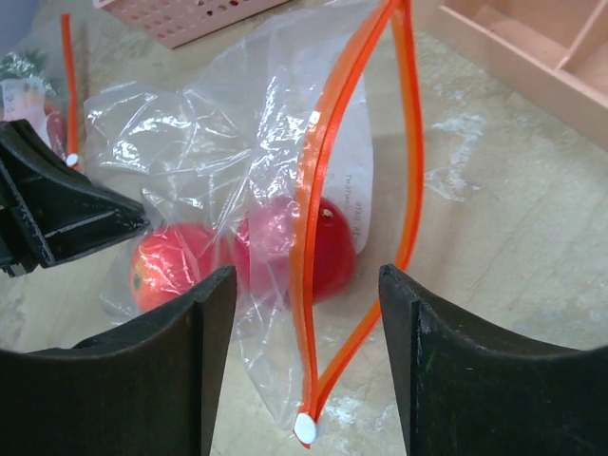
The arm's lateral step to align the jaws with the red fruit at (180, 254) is 9.0 cm to the left.
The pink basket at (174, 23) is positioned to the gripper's left.
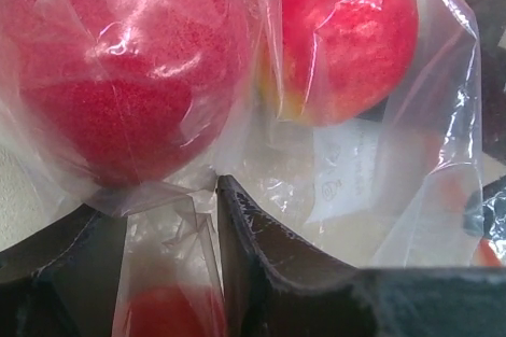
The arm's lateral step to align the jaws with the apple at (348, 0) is 5.9 cm to the right.
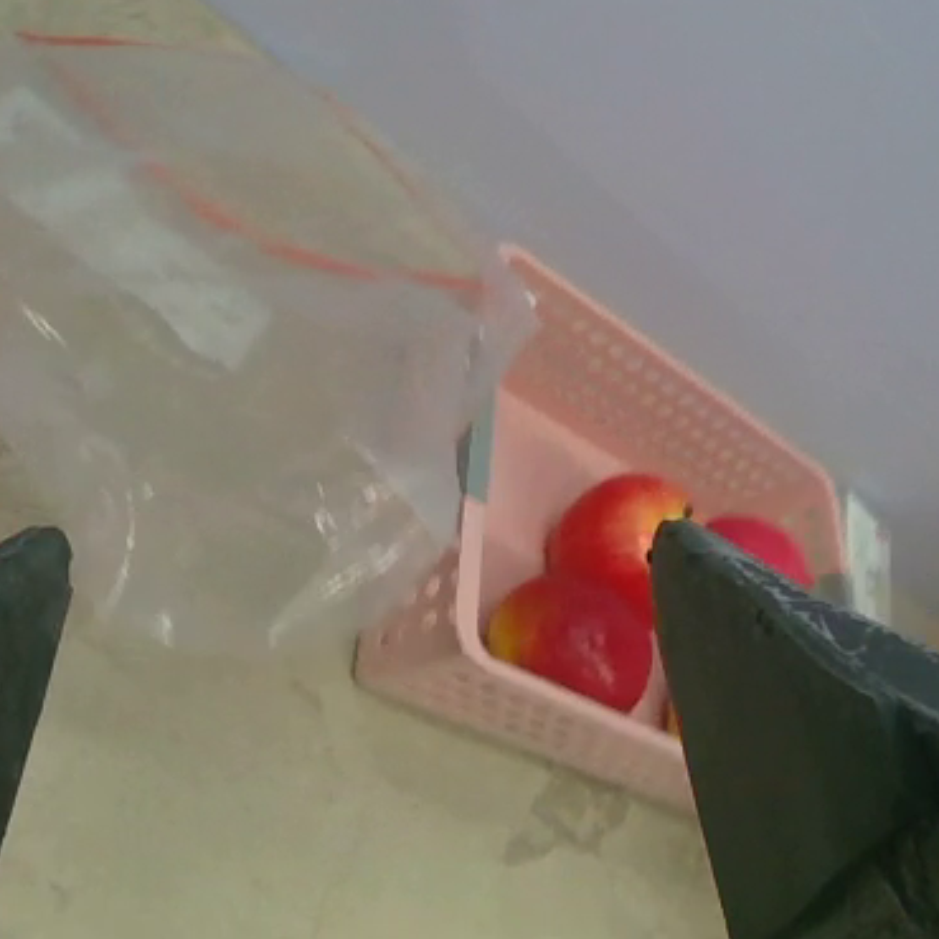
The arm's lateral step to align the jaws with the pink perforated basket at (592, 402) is 11.2 cm to the right.
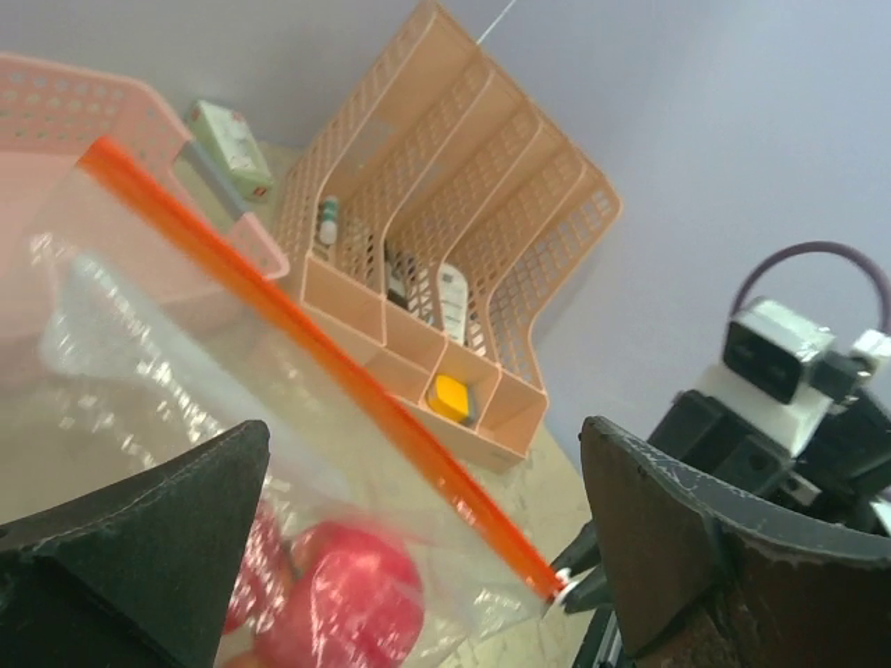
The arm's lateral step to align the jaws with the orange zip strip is 2.6 cm to the left.
